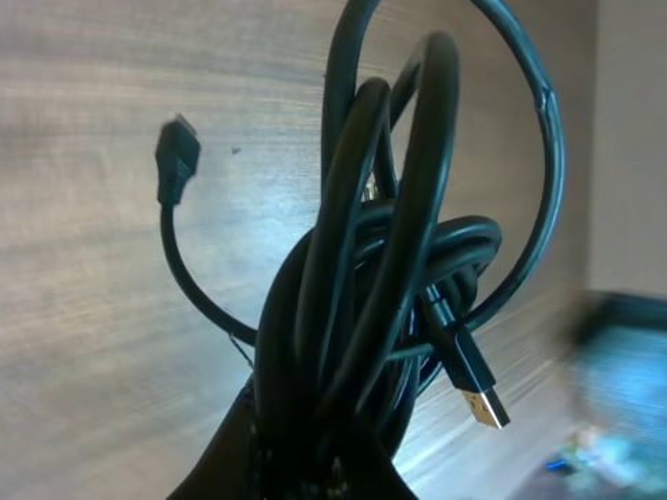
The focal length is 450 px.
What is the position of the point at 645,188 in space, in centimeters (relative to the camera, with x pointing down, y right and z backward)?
(-9.7, 48.8, -74.2)

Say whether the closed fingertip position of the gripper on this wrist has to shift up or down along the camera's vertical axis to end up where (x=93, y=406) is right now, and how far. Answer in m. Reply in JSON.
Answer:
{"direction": "down", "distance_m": 0.059}

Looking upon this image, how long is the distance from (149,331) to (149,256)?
4.8 centimetres

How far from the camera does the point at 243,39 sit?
0.31 metres

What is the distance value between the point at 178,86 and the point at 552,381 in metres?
0.72

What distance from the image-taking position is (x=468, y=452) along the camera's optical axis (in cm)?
57.7

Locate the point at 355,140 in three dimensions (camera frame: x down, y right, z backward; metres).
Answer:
(-0.021, 0.004, -0.086)

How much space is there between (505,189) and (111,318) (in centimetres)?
48.5

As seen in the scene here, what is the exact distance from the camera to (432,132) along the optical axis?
3.18 inches

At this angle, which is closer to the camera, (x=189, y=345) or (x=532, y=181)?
(x=189, y=345)

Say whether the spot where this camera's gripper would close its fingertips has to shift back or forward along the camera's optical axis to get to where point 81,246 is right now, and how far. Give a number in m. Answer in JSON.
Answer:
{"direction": "forward", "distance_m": 0.149}

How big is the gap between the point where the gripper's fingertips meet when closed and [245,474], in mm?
34

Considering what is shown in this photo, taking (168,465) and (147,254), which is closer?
(147,254)

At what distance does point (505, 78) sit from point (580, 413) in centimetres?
62.9

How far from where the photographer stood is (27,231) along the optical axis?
22.5cm

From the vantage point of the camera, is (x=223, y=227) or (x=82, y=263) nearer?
(x=82, y=263)

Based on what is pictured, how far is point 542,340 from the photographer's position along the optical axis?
2.309ft

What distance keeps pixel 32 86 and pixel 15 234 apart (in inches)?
3.05

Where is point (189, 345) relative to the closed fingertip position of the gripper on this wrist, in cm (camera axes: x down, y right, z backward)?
(3.0, -8.9, -20.2)

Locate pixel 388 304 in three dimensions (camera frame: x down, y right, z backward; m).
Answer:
(0.010, 0.009, -0.080)

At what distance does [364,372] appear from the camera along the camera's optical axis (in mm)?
79

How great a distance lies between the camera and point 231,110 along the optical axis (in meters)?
0.30

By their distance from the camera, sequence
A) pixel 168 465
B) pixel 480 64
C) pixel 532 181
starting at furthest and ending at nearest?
pixel 532 181, pixel 480 64, pixel 168 465

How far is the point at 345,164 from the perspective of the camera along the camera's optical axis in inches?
3.31

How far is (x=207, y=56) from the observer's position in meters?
0.29

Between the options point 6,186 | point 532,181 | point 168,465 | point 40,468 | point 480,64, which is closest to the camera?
point 6,186

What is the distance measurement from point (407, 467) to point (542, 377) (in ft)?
1.09
